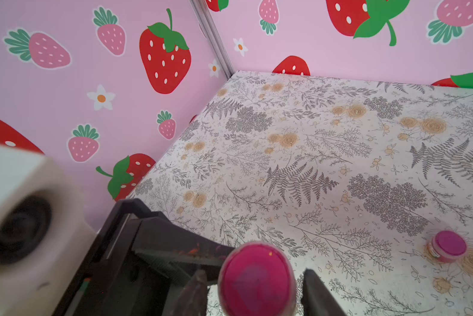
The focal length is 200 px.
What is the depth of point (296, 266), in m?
0.35
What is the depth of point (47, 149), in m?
0.49
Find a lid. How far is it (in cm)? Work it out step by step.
Location: (255, 278)
Opposite edges: (219, 284), (290, 284)
Span in the image = 290 - 219 = 71 px
True span ~ 2.9 cm
Depth = focal length * true span / span in the image = 200 * 2.9 / 71 = 8.2 cm
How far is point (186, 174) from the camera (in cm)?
57.6
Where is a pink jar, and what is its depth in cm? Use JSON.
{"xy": [447, 246], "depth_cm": 27.0}
